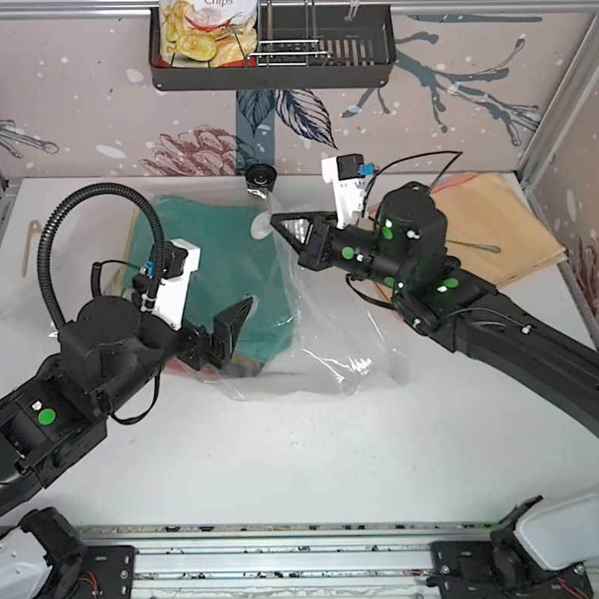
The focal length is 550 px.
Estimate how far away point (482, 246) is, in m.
1.116
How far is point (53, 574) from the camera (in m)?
0.638
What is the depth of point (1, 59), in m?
1.075
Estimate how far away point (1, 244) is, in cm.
114.3
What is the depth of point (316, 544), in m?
0.779
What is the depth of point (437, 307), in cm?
59.0
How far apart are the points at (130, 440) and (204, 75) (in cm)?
59.8
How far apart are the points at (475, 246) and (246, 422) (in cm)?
58.3
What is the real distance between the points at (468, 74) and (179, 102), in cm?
59.2
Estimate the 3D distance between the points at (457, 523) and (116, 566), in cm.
48.8
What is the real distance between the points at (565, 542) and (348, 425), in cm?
34.7
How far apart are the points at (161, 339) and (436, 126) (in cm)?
87.6
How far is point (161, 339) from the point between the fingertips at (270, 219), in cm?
24.8
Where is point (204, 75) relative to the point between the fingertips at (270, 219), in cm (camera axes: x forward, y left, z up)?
16.2, 9.8, 23.9
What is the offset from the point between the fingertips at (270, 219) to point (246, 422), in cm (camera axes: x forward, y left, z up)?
13.0, 3.1, -32.4
